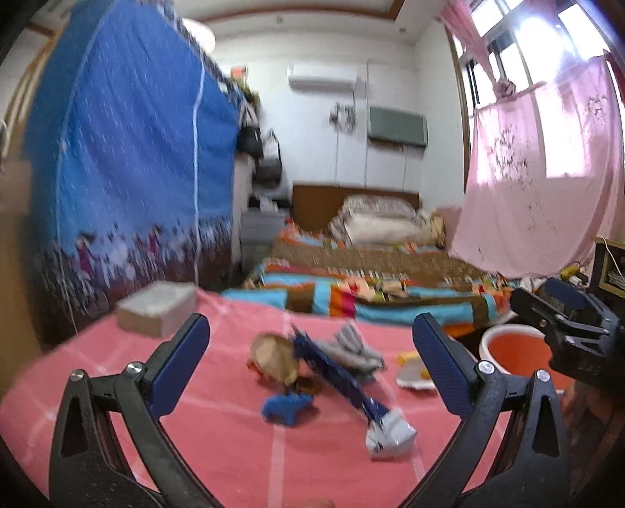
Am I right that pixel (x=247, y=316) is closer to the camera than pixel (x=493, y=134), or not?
Yep
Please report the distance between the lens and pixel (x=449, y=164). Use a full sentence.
The scene depth at pixel (x=449, y=164) is 188.0cm.
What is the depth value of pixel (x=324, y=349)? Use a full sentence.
Pixel (x=324, y=349) has a depth from the camera of 20.8cm.
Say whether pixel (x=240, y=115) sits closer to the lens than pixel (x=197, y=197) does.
Nope
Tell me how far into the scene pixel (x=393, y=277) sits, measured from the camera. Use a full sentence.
The depth of pixel (x=393, y=277) is 107.5cm.
